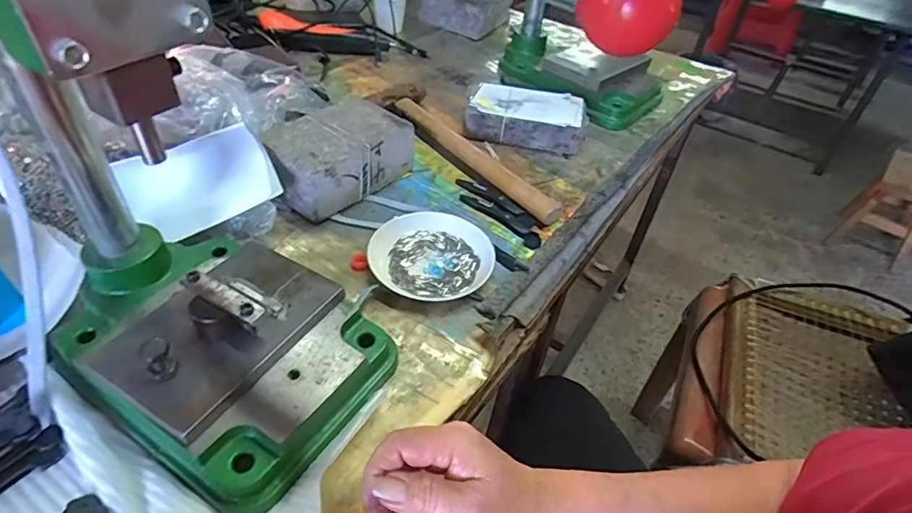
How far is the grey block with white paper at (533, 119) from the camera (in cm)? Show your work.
Endpoints: (467, 106), (585, 129)
True size ≈ 16.5 cm
Size in pixels = √((585 − 467)² + (129 − 106)²) = 120 px
Focal length ≈ 510 px
Distance = focal length × true size / size in pixels = 510 × 16.5 / 120 = 70.1 cm
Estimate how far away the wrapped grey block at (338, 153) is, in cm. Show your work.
Endpoints: (279, 179), (414, 128)
True size ≈ 16.2 cm
Size in pixels = √((414 − 279)² + (179 − 128)²) = 144 px
Distance = focal length × true size / size in pixels = 510 × 16.2 / 144 = 57.4 cm
